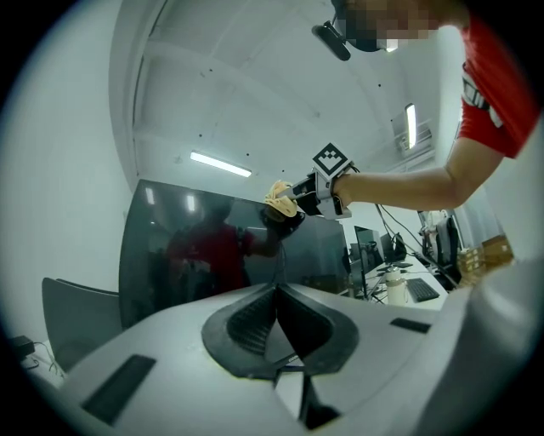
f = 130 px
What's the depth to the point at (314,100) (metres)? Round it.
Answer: 1.7
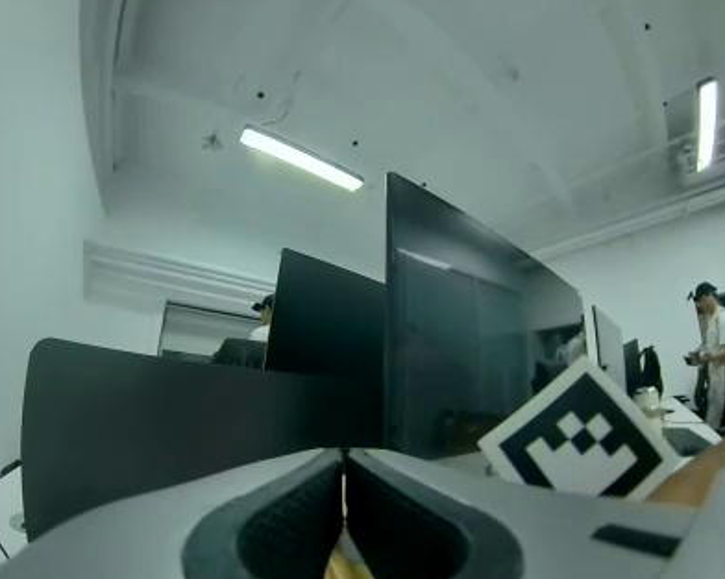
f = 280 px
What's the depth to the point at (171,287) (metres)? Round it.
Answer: 2.8
